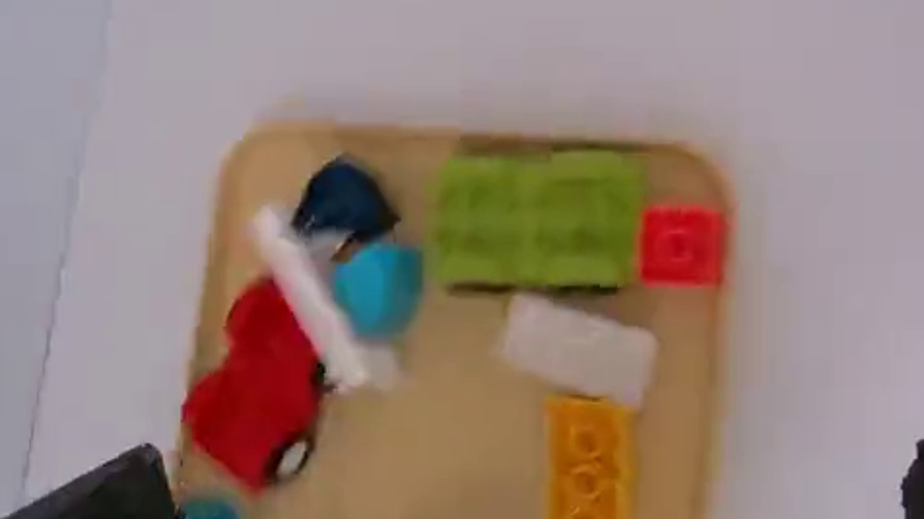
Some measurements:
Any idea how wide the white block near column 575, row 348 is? Approx. 3.4 centimeters.
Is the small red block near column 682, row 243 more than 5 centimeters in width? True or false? False.
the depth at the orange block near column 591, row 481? Approx. 30.5 centimeters.
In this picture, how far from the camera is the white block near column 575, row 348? Approx. 32.1 centimeters.
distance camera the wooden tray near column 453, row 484 Approx. 34.6 centimeters.
